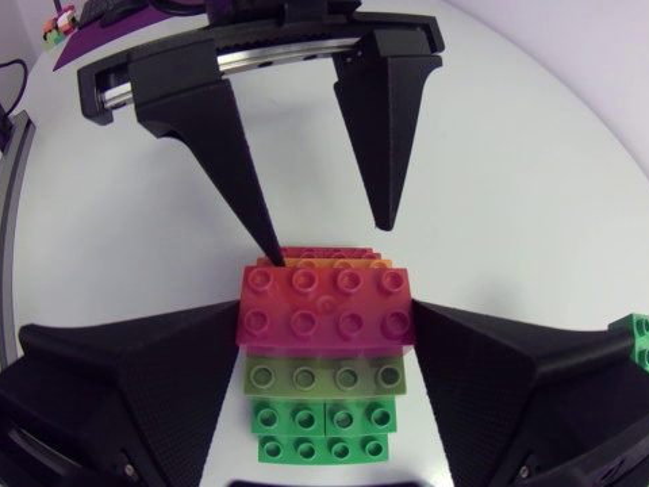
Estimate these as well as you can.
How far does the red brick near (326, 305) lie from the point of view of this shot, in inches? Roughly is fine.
About 5 inches.

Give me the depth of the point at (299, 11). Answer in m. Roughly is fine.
About 0.08 metres.

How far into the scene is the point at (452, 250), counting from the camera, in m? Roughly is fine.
About 0.22 metres.

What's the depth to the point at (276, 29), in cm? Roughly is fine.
About 9 centimetres.

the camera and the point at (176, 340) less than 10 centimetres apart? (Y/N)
Y.

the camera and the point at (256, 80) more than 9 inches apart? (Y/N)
Y.

